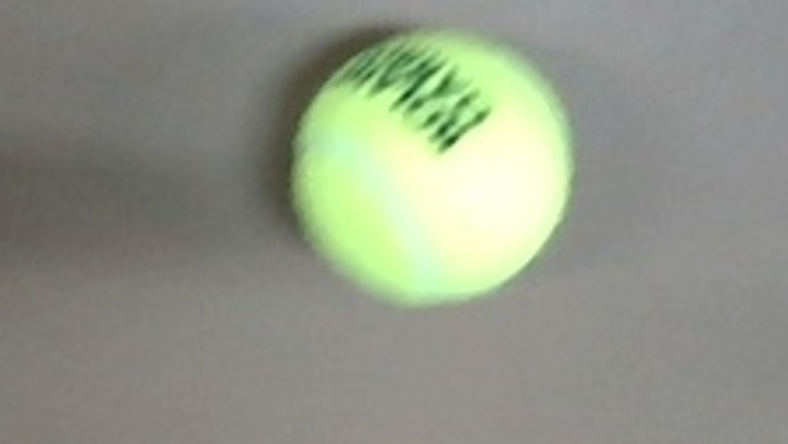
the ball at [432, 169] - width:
0.07 m
